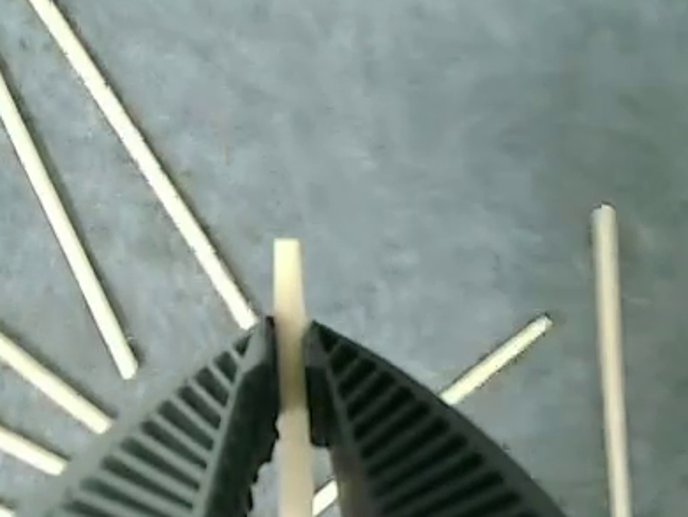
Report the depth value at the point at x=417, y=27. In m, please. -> roughly 0.268 metres
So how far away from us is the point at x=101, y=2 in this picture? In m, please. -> roughly 0.270 metres
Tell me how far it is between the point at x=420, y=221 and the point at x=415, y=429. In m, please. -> roughly 0.171 metres
